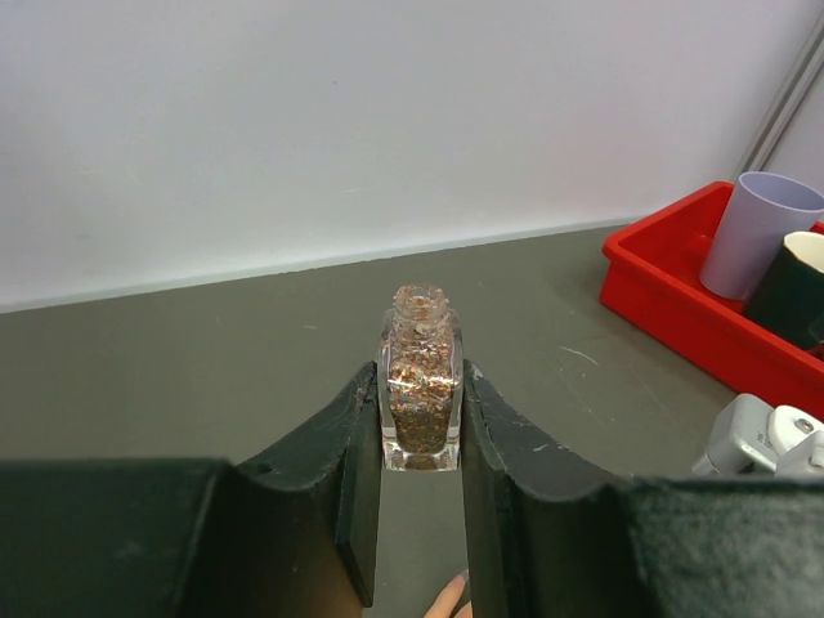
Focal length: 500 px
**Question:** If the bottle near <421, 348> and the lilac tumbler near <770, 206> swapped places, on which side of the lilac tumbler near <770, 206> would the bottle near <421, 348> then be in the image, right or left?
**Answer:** right

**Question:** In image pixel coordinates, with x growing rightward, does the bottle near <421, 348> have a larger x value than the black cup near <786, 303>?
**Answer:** no

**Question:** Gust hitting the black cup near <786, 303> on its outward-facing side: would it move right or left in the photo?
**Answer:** left

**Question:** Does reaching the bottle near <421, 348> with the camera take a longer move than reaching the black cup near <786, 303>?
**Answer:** no

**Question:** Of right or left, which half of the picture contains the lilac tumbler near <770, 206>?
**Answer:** right

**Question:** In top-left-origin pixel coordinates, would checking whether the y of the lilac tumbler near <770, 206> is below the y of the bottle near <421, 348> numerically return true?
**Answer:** yes

